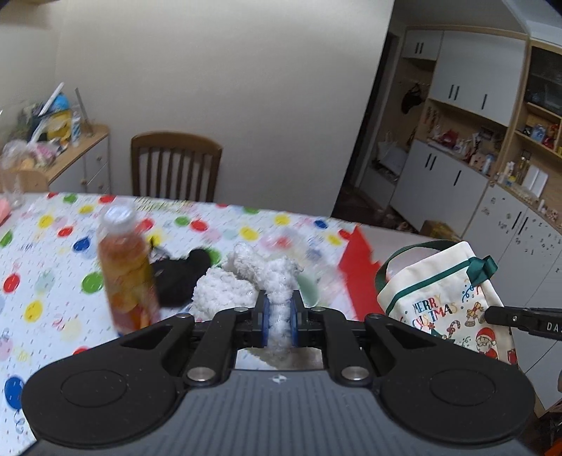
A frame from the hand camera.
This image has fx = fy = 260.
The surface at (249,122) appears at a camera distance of 118.4 cm.
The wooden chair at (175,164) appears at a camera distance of 118.9 cm.
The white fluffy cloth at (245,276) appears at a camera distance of 16.3 cm.
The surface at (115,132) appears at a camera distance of 101.6 cm.
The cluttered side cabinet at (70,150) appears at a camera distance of 72.9 cm.
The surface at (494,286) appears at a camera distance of 145.2 cm.
